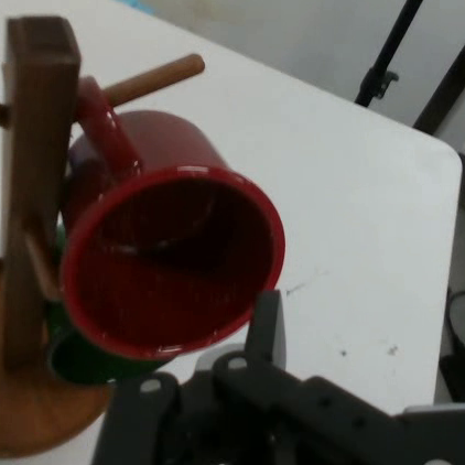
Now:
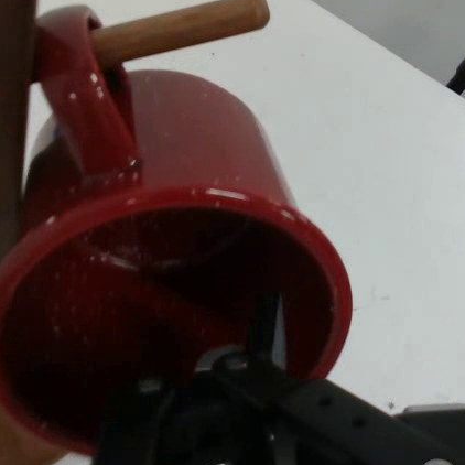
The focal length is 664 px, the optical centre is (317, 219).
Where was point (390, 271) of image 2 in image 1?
[326, 252]
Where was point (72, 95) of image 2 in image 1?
[97, 126]
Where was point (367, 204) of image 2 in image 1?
[299, 202]
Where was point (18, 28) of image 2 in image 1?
[68, 93]
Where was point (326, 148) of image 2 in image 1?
[259, 163]
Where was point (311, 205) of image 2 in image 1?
hidden
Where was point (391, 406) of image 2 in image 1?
[343, 352]
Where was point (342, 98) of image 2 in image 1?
[265, 122]
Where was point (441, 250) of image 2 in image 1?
[364, 230]
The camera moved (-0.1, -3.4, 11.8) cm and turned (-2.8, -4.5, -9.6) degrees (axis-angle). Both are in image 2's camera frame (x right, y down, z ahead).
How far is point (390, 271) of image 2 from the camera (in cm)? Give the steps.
Match in image 1: (326, 252)
Lens distortion: small
With the camera's turn undone = (326, 252) rotated by (2.8, 4.5, 9.6) degrees = (375, 225)
Shift in y = 225 - 271 = -46 px
Pixels from centre = 225 - 219 = 6 px
Depth = (focal length × move down - pixels from centre × move ahead) / shift = (664 × (-3.4) - 6 × 11.8) / (-46) = (-2257.6 - 70.8) / (-46) = -2328.4 / (-46) = 50.6 cm
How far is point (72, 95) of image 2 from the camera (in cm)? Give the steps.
Match in image 1: (97, 126)
Lens distortion: small
With the camera's turn undone = (97, 126) rotated by (2.8, 4.5, 9.6) degrees = (172, 64)
Shift in x = 172 - 72 = 100 px
Pixels from centre = 172 - 317 = -145 px
Depth = (focal length × move right - pixels from centre × move ahead) / shift = (664 × (-0.1) - (-145) × 11.8) / 100 = (-66.4 - (-1711)) / 100 = 1644.6 / 100 = 16.4 cm
